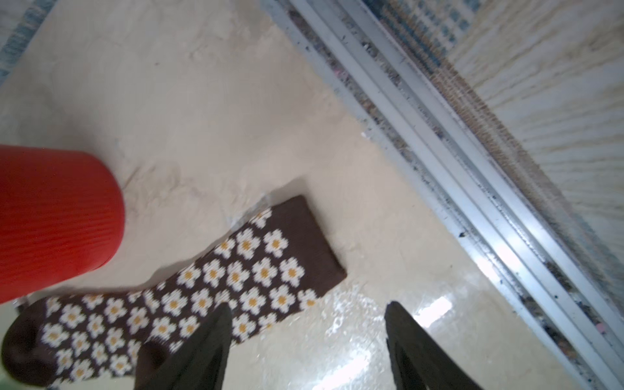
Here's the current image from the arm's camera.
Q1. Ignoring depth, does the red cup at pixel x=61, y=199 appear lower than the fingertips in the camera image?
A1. No.

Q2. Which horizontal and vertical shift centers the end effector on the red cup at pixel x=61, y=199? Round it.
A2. 18 cm to the left and 1 cm up.

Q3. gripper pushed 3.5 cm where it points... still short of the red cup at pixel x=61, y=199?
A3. Yes.

